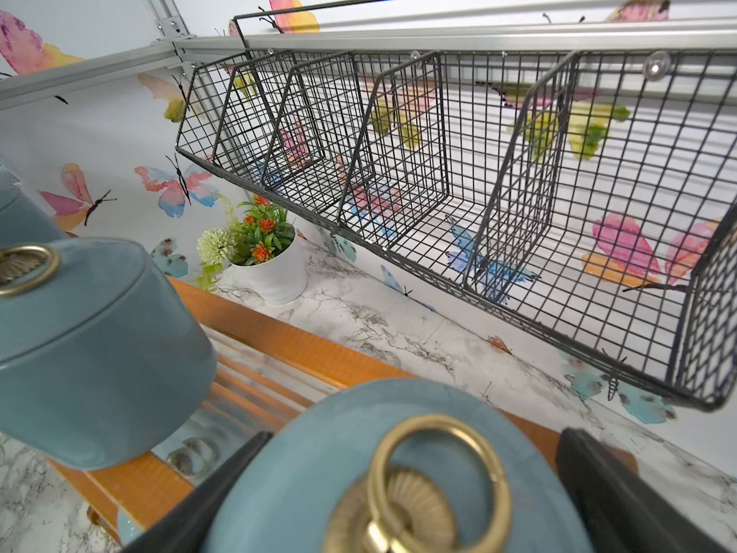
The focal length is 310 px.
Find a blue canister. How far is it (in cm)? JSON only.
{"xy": [92, 358], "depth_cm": 11.8}
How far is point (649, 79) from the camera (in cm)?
19.1
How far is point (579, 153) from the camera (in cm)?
26.6
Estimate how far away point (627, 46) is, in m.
0.189
